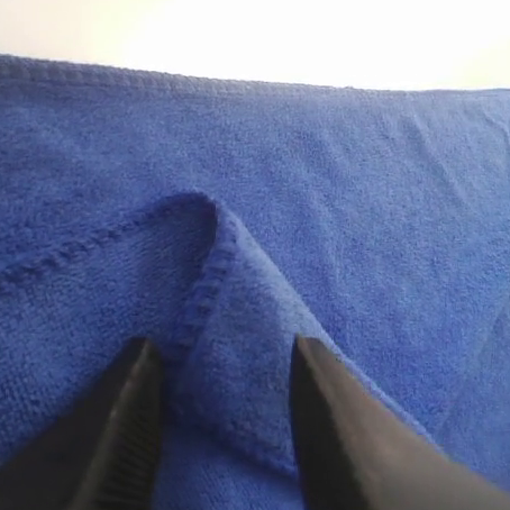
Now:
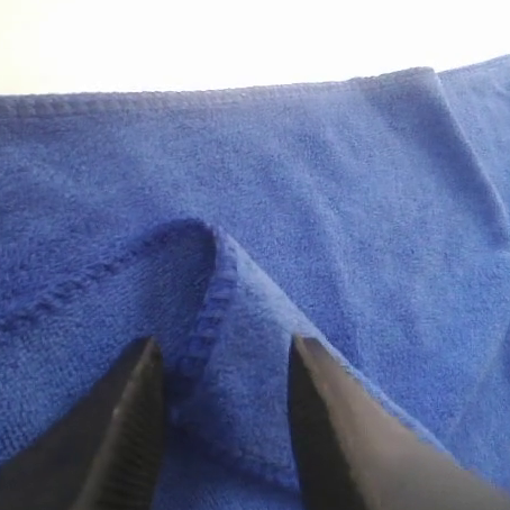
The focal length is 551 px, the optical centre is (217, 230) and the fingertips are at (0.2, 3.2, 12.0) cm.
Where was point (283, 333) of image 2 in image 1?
[279, 310]
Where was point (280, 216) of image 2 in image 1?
[277, 206]
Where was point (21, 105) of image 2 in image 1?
[36, 68]
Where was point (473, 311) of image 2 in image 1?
[463, 311]
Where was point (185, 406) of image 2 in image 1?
[180, 375]
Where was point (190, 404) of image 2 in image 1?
[184, 374]
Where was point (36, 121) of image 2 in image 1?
[48, 86]
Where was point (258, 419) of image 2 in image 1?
[251, 394]
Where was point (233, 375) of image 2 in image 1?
[227, 347]
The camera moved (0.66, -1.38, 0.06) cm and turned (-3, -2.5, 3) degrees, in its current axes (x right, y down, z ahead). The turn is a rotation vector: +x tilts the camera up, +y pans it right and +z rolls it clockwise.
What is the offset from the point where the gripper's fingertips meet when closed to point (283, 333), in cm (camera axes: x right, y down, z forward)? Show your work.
Match in image 1: (279, 310)
Lens distortion: small
With the camera's turn undone = (279, 310) rotated by (3, 2.5, -3) degrees = (306, 277)
Shift in y = 277 - 333 = -56 px
Pixels from centre = 277 - 230 = 47 px
Depth = (focal length * move down - pixels from centre * move ahead) / shift = (551 * (-1.38) - 47 * 0.06) / (-56) = (-760.38 - 2.82) / (-56) = -763.2 / (-56) = 13.6 cm
Right of the camera = (x - centre x) * depth / focal length = (283 - 217) * 13.6 / 551 = 1.6 cm
Down from the camera = (y - centre y) * depth / focal length = (333 - 230) * 13.6 / 551 = 2.5 cm
Offset = (right, down, depth) - fingertips = (1.6, 2.5, 13.6) - (0.2, 3.2, 12.0) = (1.4, -0.7, 1.6) cm
Is that point where the fingertips would close? no
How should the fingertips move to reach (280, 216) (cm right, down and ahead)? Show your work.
Match in image 1: (277, 206)
Lens distortion: small
With the camera's turn undone = (277, 206) rotated by (3, 2.5, -3) degrees = (300, 173)
Shift in y = 173 - 216 = -43 px
Pixels from centre = 173 - 230 = -57 px
Depth = (focal length * move down - pixels from centre * move ahead) / shift = (551 * (-1.38) - (-57) * 0.06) / (-43) = (-760.38 - (-3.42)) / (-43) = -756.96 / (-43) = 17.6 cm
Right of the camera = (x - centre x) * depth / focal length = (280 - 217) * 17.6 / 551 = 2.0 cm
Down from the camera = (y - centre y) * depth / focal length = (216 - 230) * 17.6 / 551 = -0.4 cm
Offset = (right, down, depth) - fingertips = (2.0, -0.4, 17.6) - (0.2, 3.2, 12.0) = (1.8, -3.6, 5.6) cm
Is that point where the fingertips would close? no
